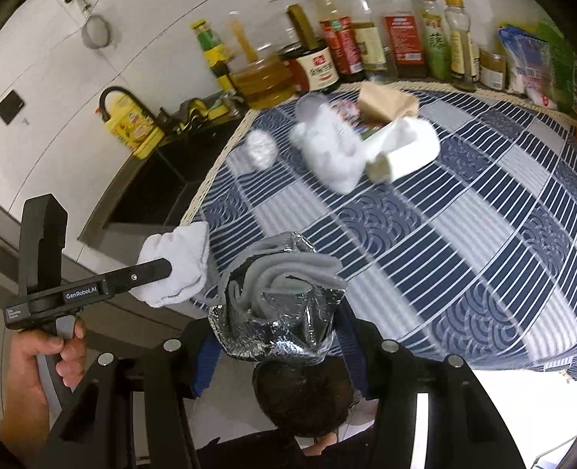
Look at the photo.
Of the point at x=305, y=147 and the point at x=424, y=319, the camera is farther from the point at x=305, y=147.
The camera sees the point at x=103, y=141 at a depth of 55 cm.
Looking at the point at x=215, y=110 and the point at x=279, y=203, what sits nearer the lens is the point at x=279, y=203.
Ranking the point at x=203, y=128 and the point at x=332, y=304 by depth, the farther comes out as the point at x=203, y=128.
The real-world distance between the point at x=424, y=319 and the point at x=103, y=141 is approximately 90 cm.
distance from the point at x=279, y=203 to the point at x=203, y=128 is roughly 42 cm
